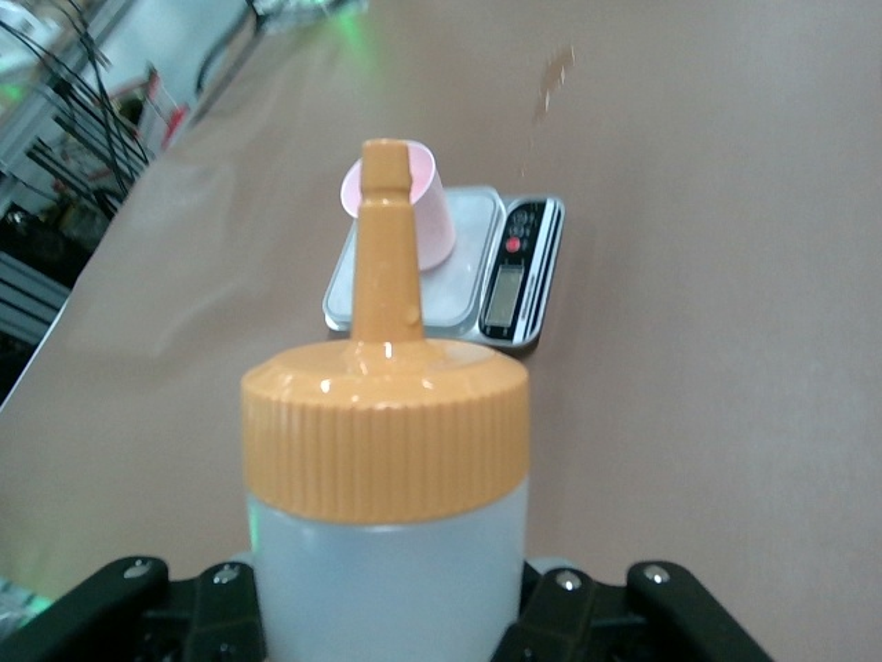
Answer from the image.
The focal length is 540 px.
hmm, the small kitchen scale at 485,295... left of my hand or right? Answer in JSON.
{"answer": "right"}
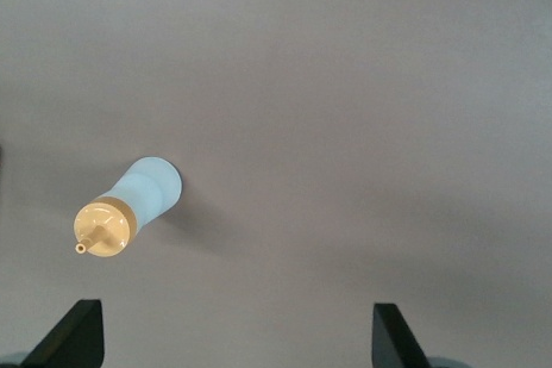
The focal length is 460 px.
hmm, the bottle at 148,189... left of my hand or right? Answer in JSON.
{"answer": "left"}
